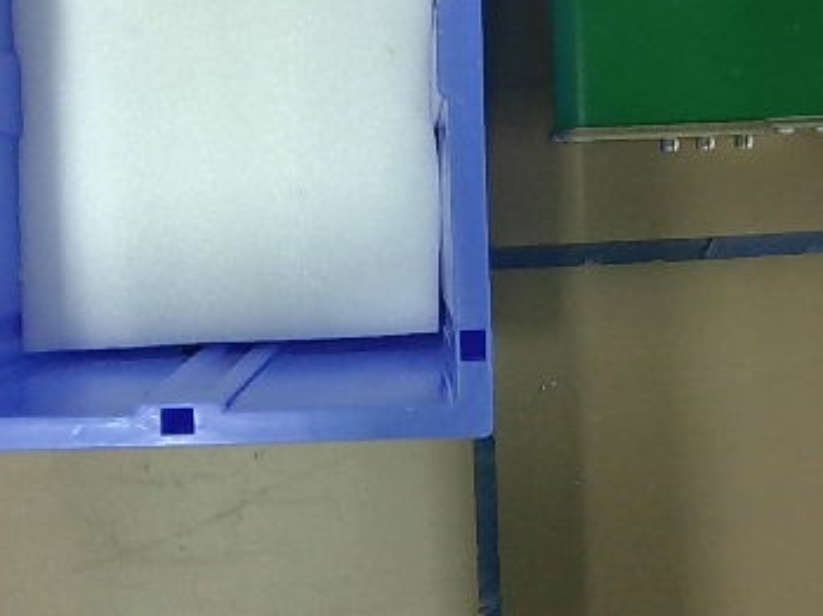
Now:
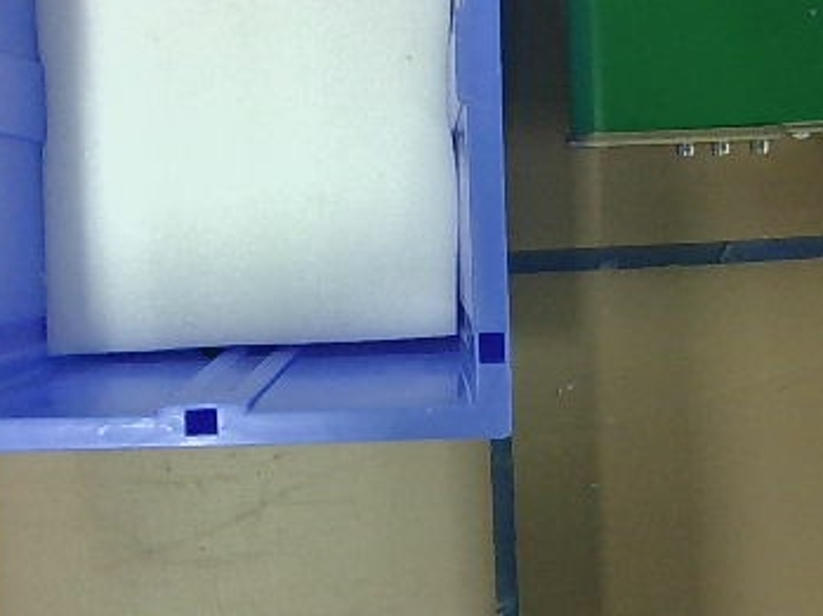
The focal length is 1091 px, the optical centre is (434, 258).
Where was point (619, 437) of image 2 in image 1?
[602, 435]
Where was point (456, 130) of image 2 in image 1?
[438, 125]
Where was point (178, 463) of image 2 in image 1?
[156, 463]
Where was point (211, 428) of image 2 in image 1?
[187, 427]
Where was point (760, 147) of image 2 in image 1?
[745, 142]
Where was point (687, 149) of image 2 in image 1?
[671, 144]
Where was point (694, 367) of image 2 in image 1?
[678, 364]
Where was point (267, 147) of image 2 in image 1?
[247, 142]
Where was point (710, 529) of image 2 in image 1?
[694, 527]
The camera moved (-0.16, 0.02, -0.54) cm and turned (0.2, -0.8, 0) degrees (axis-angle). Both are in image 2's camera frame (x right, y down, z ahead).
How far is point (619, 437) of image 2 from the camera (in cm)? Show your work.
Same point in image 1: (602, 435)
Lens distortion: small
With the camera's turn undone = (602, 435) rotated by (-0.2, 0.8, 0) degrees = (618, 439)
Disparity in y = 439 - 437 = 2 px, too small to triangulate
Depth by eye: about 54.1 cm
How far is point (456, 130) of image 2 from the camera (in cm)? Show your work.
Same point in image 1: (438, 125)
Lens distortion: small
With the camera's turn undone = (438, 125) rotated by (-0.2, 0.8, 0) degrees = (453, 129)
Disparity in x = 453 - 456 = -3 px, too small to triangulate
Depth by eye: about 45.5 cm
